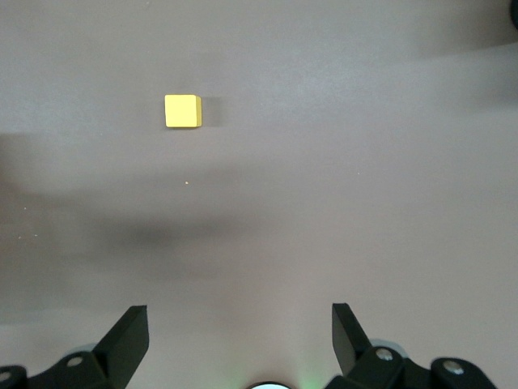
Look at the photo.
From the image, the width of the block at (182, 107) is estimated at 55 mm.
The distance from the camera to the block at (182, 107) is 484 mm.
